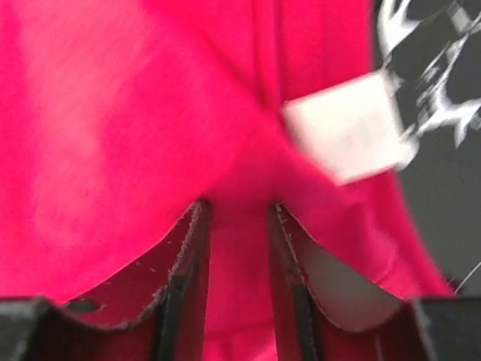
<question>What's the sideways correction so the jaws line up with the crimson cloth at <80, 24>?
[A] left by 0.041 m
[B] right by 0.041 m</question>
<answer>[A] left by 0.041 m</answer>
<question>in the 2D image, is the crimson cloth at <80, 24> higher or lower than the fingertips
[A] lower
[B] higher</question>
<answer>[B] higher</answer>
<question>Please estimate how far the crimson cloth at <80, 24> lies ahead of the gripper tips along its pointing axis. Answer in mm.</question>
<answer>26 mm</answer>
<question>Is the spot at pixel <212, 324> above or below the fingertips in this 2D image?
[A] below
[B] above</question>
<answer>[A] below</answer>
